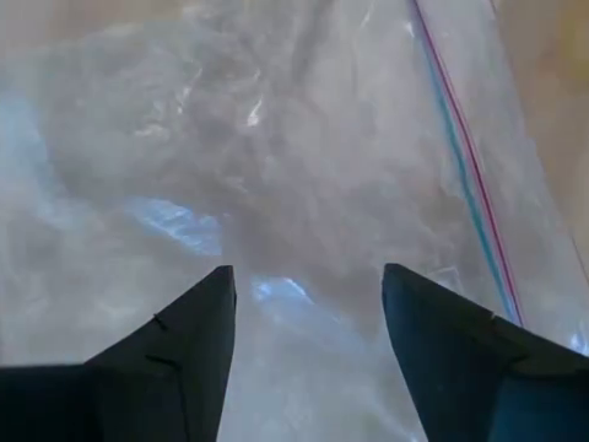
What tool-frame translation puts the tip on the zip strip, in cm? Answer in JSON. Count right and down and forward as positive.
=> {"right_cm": 4.2, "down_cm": -5.3, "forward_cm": 4.4}
